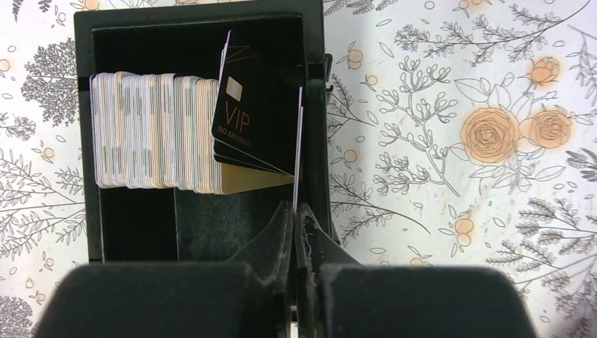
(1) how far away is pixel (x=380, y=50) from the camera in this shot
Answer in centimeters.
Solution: I'd estimate 22.2 cm.
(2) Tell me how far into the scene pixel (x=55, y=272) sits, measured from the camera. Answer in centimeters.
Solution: About 24.0 cm.
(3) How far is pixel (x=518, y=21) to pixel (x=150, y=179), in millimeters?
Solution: Roughly 253 mm.
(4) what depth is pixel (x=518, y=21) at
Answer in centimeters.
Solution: The camera is 21.7 cm from pixel (x=518, y=21).
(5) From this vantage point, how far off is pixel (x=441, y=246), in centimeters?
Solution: It's about 22.7 cm away.
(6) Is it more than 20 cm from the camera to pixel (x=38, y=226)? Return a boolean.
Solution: True
